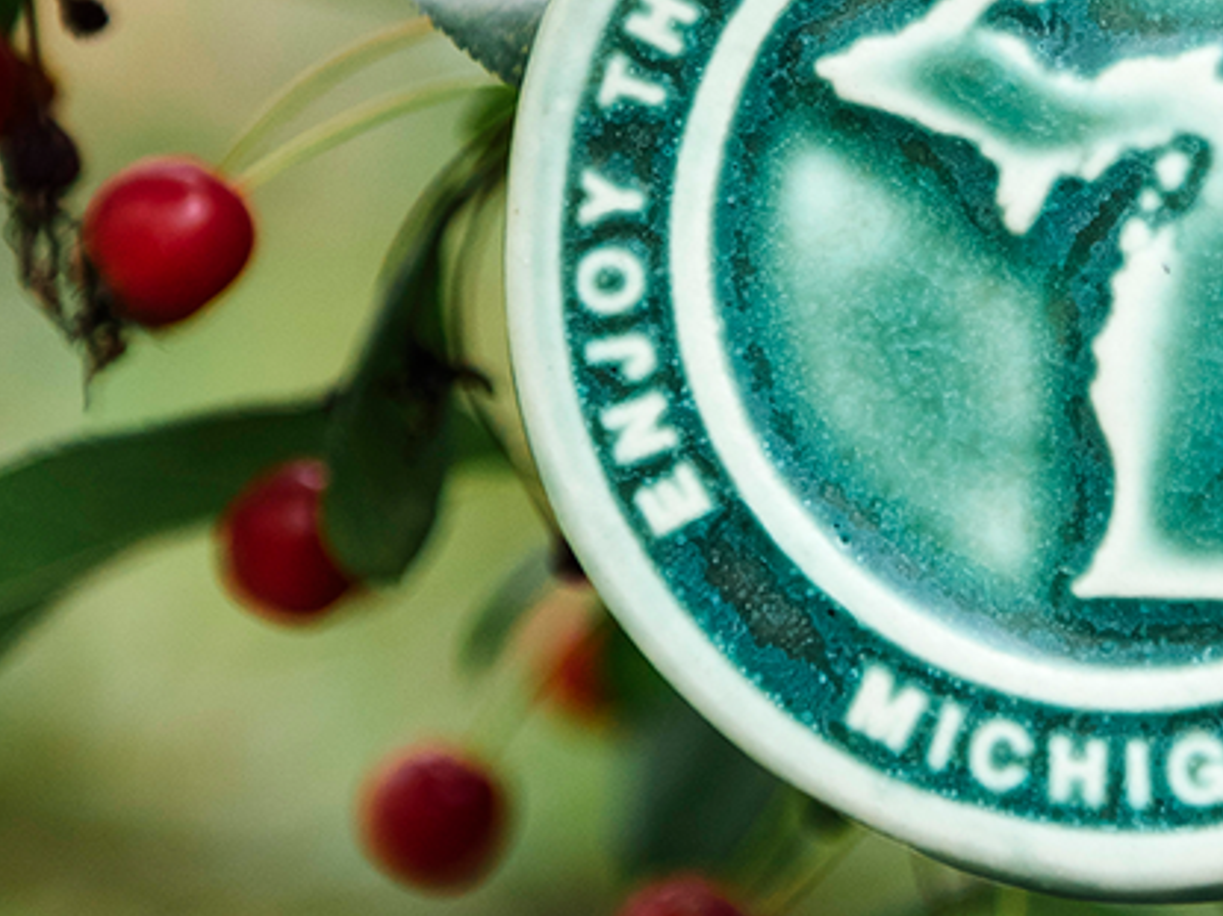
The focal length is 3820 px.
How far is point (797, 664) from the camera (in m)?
0.21
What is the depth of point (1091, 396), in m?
0.21
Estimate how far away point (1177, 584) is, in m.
0.21
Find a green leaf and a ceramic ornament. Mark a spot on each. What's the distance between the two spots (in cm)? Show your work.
Green leaf: at (402, 387), depth ≈ 22.9 cm
Ceramic ornament: at (1136, 240), depth ≈ 21.0 cm
Offset in the image plane ≈ 4.5 cm
Depth offset = 22.9 − 21.0 = 1.9 cm
Total distance = √(offset in the image plane² + depth offset²) = √(4.5² + 1.9²) = 4.9 cm
